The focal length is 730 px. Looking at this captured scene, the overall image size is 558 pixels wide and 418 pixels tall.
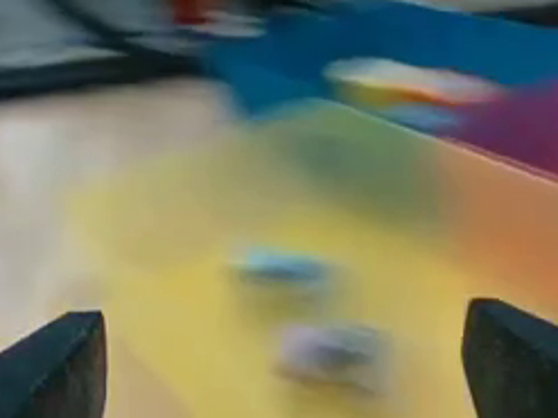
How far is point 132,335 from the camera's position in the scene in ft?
1.151

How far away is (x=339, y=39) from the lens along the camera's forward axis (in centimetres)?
63.7

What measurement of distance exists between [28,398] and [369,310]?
11.50 inches

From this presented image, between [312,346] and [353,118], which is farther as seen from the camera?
[353,118]

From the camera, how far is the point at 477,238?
1.200ft

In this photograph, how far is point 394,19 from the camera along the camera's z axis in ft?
1.994

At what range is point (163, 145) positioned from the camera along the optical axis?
532 mm

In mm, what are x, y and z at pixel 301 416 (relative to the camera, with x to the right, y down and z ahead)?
(8, 84, 300)

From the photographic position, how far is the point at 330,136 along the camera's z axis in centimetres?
42.5

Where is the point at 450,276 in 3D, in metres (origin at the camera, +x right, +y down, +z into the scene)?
(0.083, 0.033, 0.370)

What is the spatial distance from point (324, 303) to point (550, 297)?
0.102 meters

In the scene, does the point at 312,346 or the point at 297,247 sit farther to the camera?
the point at 297,247

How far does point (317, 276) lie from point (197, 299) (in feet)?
0.203

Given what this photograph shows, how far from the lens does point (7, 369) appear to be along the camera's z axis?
0.078 m

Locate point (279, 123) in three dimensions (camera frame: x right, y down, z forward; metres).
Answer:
(-0.001, -0.053, 0.458)

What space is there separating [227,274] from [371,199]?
0.308 feet

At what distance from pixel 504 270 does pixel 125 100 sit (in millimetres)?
370

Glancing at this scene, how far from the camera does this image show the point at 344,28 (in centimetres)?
63.7

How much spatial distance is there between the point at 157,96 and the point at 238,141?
18.8 centimetres

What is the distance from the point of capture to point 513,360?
93 millimetres
